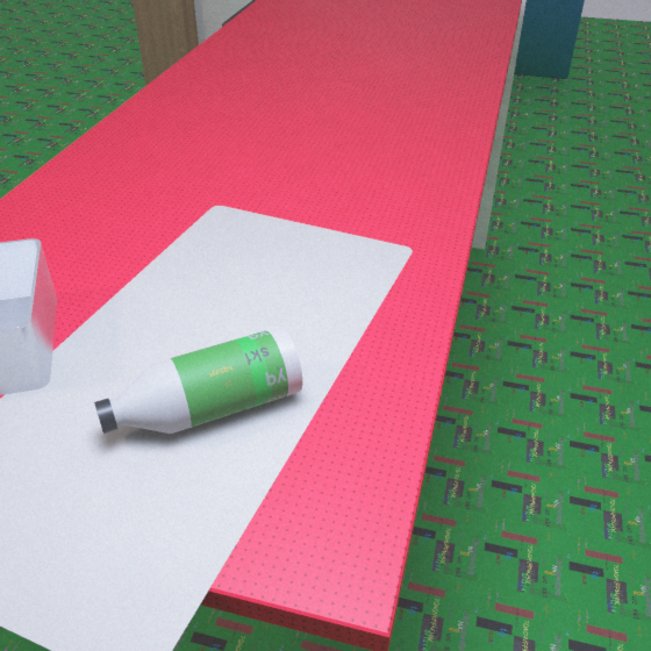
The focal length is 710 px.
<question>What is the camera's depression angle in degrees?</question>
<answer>39</answer>
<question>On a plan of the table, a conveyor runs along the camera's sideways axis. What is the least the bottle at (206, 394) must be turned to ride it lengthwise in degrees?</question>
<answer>25</answer>
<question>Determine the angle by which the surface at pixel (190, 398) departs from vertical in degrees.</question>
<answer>31</answer>
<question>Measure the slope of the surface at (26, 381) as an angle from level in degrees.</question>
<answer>90</answer>
